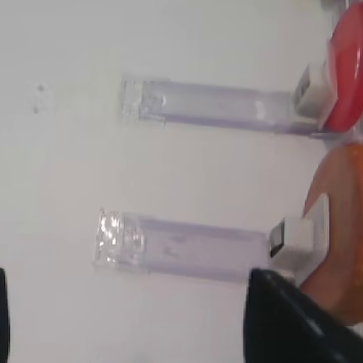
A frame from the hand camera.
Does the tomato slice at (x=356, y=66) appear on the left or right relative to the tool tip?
right
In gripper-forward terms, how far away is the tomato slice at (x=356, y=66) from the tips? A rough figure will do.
20 cm
